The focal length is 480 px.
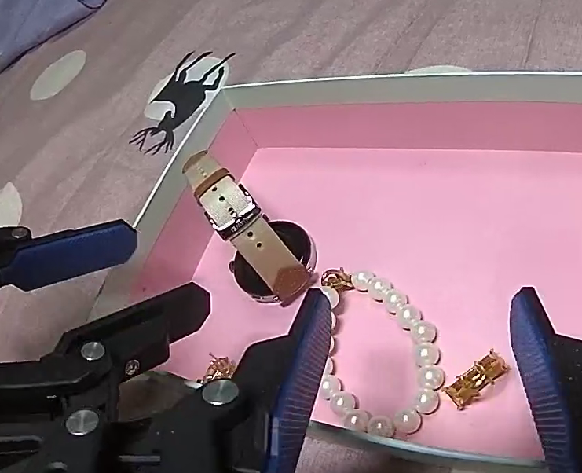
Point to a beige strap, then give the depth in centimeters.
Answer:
(263, 249), 19.5 centimeters

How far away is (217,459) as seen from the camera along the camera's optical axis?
7.1 cm

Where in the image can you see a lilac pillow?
[27, 13]

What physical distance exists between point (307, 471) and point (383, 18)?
0.929ft

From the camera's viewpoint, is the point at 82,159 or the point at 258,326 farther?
the point at 82,159

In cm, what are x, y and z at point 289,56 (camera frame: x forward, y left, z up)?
(31.8, 0.5, 12.3)

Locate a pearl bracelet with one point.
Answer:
[421,344]

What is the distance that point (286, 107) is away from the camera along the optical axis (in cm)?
24.5

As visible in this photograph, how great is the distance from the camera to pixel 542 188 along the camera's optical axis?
7.51 inches

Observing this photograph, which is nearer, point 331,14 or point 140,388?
point 140,388

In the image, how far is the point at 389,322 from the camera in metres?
0.192

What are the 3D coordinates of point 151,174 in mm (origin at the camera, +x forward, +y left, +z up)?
(308, 93, 38)

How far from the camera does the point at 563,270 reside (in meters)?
0.168

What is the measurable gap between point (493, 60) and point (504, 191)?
94 mm

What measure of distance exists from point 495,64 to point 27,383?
0.265 meters

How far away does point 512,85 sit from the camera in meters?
0.177

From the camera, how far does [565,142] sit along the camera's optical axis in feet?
0.619

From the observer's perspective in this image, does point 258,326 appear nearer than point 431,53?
Yes

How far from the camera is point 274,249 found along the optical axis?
19.6cm

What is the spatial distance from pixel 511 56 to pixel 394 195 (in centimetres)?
11.2
